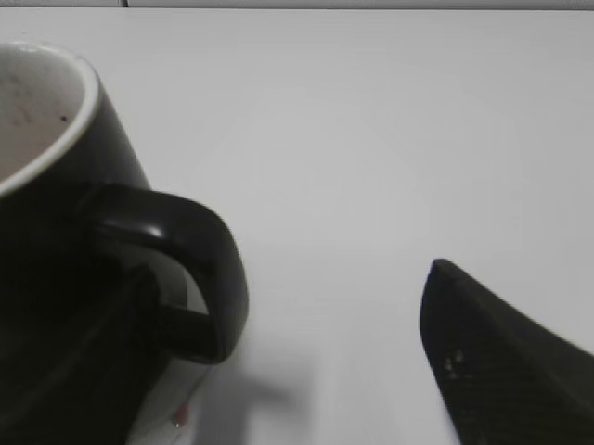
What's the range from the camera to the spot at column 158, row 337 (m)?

0.119 metres

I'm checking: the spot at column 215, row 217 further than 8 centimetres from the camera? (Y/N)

Y

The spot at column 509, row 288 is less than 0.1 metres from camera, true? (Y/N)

N

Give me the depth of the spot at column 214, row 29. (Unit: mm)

330 millimetres

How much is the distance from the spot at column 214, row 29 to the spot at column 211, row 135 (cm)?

12.8 centimetres

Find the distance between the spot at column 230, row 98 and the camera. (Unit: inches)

10.5 inches

